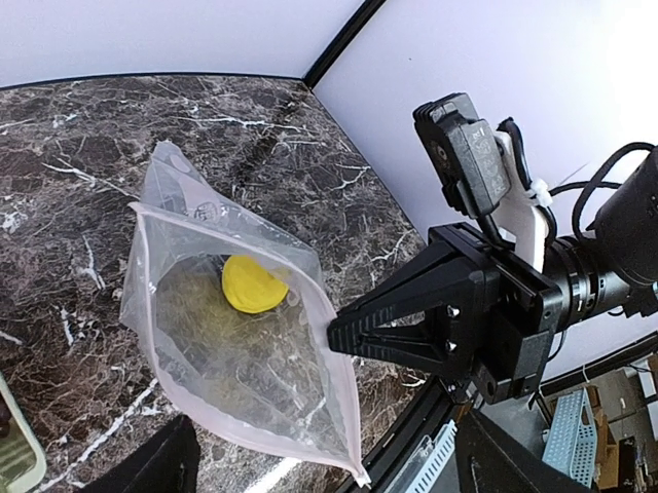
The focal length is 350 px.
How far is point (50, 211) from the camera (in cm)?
32.9
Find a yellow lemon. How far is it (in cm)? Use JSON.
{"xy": [253, 283], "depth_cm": 38.9}
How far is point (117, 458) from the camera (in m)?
0.254
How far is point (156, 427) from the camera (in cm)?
29.3
